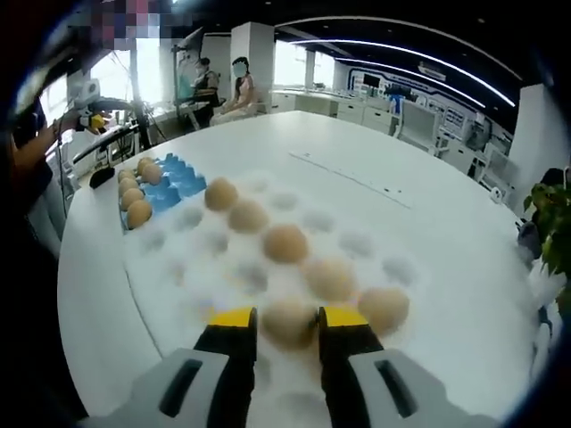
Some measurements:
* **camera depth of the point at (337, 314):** 9.4 centimeters
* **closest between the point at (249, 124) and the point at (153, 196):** the point at (153, 196)
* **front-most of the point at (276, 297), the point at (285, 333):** the point at (285, 333)
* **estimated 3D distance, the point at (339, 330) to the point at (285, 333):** 5.0 centimeters
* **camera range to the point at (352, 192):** 31.2 centimeters
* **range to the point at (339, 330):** 7.8 centimeters
